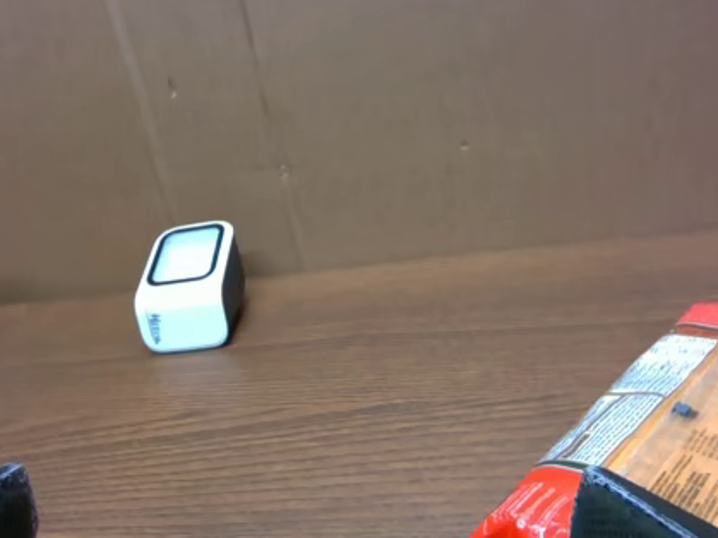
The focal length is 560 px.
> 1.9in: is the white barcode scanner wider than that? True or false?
True.
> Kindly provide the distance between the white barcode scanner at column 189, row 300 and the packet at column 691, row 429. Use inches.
15.4in.
